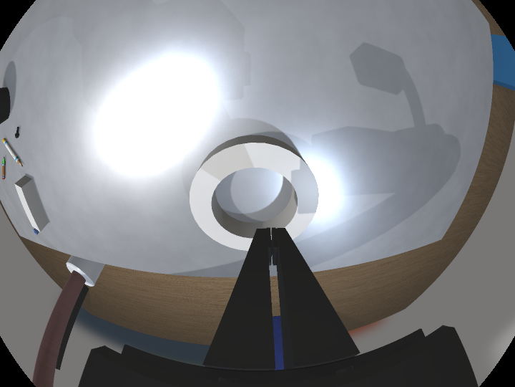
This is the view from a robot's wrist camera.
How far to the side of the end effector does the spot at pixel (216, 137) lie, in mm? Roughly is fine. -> left 44
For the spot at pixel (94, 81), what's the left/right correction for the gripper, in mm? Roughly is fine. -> left 168
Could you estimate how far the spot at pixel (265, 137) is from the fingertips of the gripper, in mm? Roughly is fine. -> 77
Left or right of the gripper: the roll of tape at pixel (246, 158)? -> left
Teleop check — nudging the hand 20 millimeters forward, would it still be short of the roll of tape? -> Yes.
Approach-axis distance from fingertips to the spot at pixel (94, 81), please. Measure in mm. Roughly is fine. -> 46
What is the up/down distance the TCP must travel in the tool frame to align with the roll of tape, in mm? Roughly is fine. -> up 44
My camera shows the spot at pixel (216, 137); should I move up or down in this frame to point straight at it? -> up
